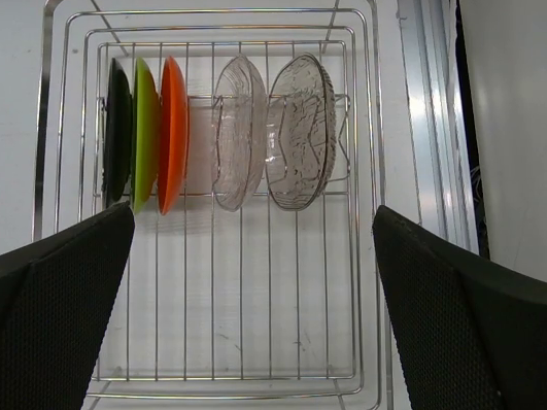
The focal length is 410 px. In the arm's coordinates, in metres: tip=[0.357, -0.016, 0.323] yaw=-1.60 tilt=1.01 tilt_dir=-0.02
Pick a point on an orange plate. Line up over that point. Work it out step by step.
Orange plate: pixel (173, 140)
Where the gripper would land: (266, 218)
Gap right in the image ≈ -0.073 m
Gap up in the image ≈ 0.059 m
Image right, in the arm's axes = (cos(yaw), sin(yaw)) = (cos(-1.60), sin(-1.60)) = (-0.029, -1.000)
Image up, in the arm's axes = (-sin(yaw), cos(yaw)) = (1.000, -0.029)
Move = gap right * image right + gap up * image up = -0.073 * (-0.029, -1.000) + 0.059 * (1.000, -0.029) = (0.061, 0.071) m
New position = tip + move = (0.357, -0.016) + (0.061, 0.071) = (0.418, 0.055) m
Length of the move = sqrt(0.061^2 + 0.071^2) = 0.094 m
Lined up already (within 0.02 m)? 0.094 >= 0.02, so no
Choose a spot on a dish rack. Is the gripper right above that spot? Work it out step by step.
Dish rack: pixel (251, 307)
Where the gripper would land: (266, 218)
Gap right in the image ≈ -0.015 m
Gap up in the image ≈ -0.099 m
Image right, in the arm's axes = (cos(yaw), sin(yaw)) = (cos(-1.60), sin(-1.60)) = (-0.029, -1.000)
Image up, in the arm's axes = (-sin(yaw), cos(yaw)) = (1.000, -0.029)
Move = gap right * image right + gap up * image up = -0.015 * (-0.029, -1.000) + (-0.099) * (1.000, -0.029) = (-0.099, 0.018) m
New position = tip + move = (0.357, -0.016) + (-0.099, 0.018) = (0.258, 0.002) m
Length of the move = sqrt((-0.099)^2 + 0.018^2) = 0.101 m
Lined up (within 0.02 m)? 0.101 >= 0.02, so no
